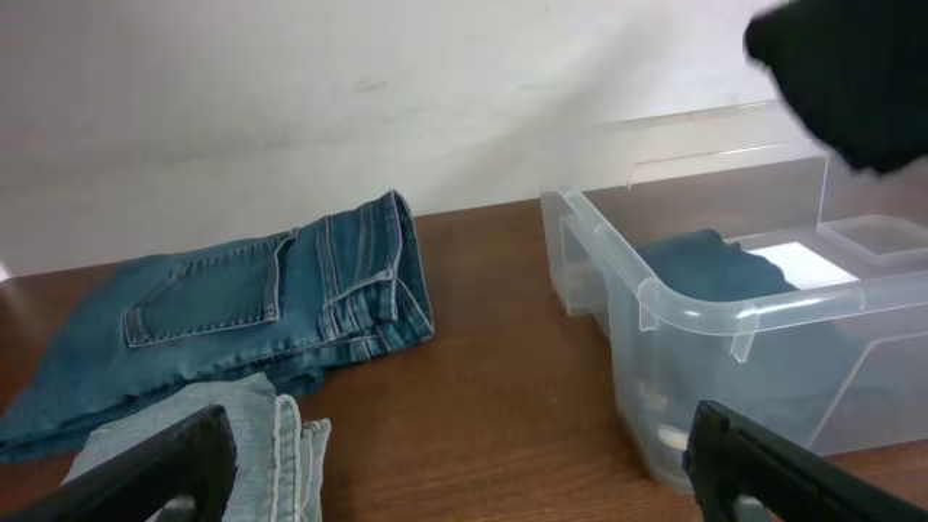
[INFO] closest to fingertips between the jeans at [292, 303] and the container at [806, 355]: the container
